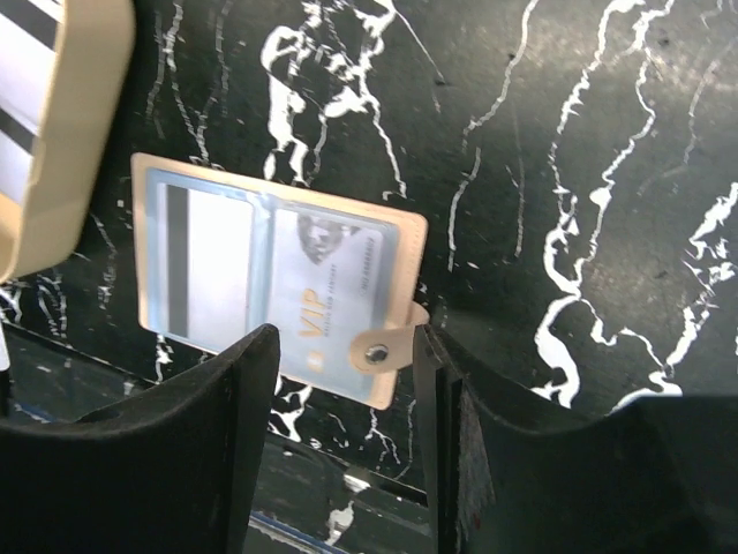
If the arms must not cross, with one working from the image's left and the other from its right, which object goes to the right arm, the thin card seen at (326, 266) or the striped card seen at (29, 22)?
(A) the striped card (B) the thin card
(B)
Which half of a non-mirrored copy of this photo contains the striped card seen at (29, 22), left or right?
(A) left (B) right
(A)
